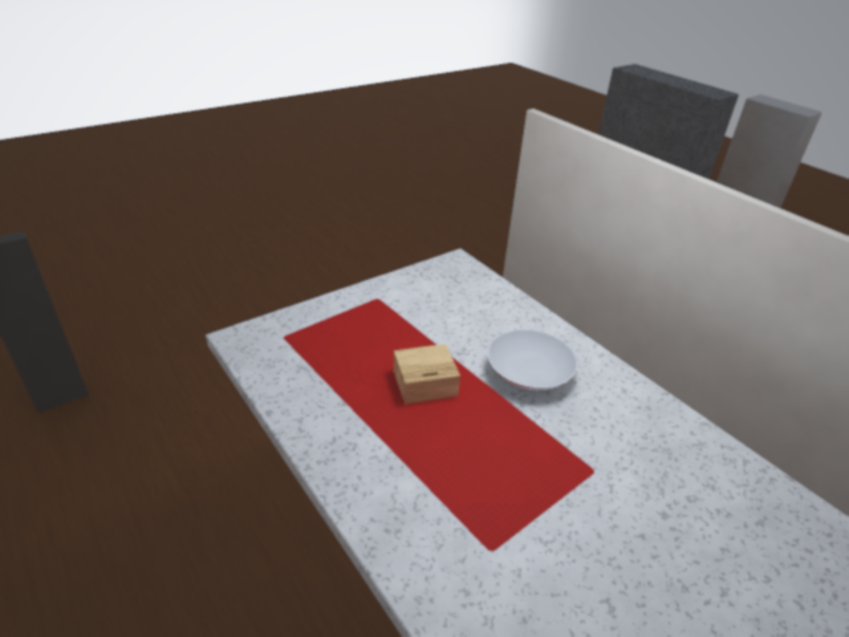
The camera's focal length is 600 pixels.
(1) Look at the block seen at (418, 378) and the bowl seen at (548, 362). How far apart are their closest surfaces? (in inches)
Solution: 2.5
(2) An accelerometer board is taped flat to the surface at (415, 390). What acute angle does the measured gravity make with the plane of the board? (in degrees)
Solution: 0
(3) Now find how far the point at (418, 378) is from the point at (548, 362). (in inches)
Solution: 10.2
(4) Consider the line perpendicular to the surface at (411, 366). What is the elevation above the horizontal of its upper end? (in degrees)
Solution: 90
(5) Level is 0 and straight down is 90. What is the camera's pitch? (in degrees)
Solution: 37
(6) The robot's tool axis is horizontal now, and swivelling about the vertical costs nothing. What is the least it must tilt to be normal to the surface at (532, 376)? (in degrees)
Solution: 90
